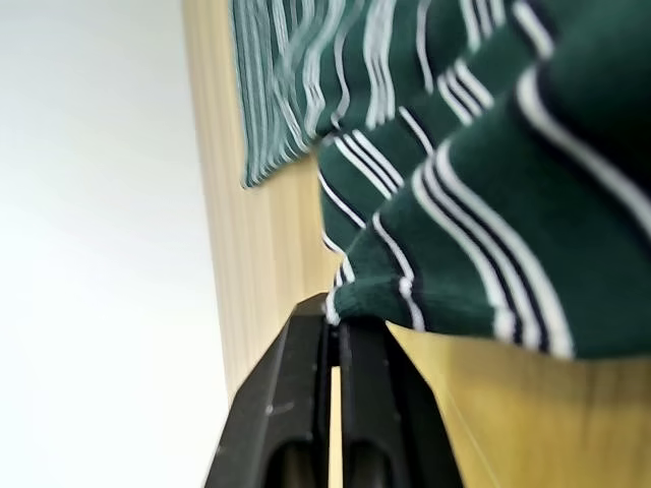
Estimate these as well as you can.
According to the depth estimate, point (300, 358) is 6.4 cm from the camera.
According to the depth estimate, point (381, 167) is 10.9 cm from the camera.
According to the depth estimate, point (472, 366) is 11.2 cm from the camera.
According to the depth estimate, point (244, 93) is 27.7 cm from the camera.
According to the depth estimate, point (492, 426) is 10.8 cm from the camera.
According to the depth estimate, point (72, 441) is 61.4 cm from the camera.
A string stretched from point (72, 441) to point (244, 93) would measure 75.6 cm.
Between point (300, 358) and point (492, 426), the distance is 8.6 cm.
